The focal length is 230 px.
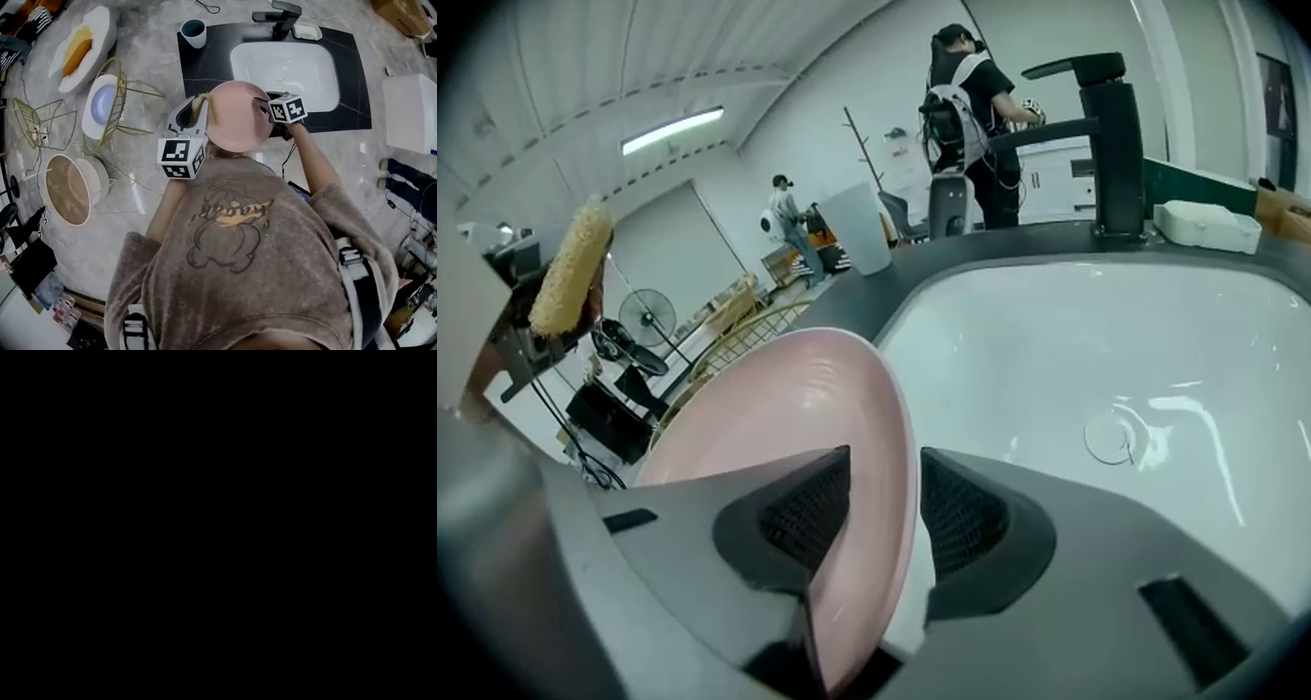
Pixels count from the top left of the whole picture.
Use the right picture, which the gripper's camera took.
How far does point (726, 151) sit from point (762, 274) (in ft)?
7.887

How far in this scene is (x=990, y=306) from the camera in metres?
0.187

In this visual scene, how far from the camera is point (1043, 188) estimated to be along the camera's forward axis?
4.277 feet

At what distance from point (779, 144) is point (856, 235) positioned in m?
3.977

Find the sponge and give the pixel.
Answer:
[569,267]

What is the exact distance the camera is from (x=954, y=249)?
0.283 meters

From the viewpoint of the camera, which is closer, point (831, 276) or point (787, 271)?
point (831, 276)

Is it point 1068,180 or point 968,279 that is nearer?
point 968,279

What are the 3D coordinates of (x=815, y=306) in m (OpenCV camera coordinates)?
(-0.091, -0.065, 0.343)

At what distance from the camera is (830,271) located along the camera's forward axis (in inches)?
129.73

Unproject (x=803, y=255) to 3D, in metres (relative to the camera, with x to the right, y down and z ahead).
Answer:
(-1.025, -1.366, 3.129)

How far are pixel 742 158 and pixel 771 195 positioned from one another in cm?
94.9

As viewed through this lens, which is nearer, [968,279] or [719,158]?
[968,279]

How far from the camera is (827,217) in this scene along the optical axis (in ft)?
0.965

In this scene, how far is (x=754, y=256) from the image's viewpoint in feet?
12.605

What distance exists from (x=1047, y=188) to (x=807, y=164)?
306.5 centimetres

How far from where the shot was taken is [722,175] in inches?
118.08

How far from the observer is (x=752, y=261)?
384.8cm
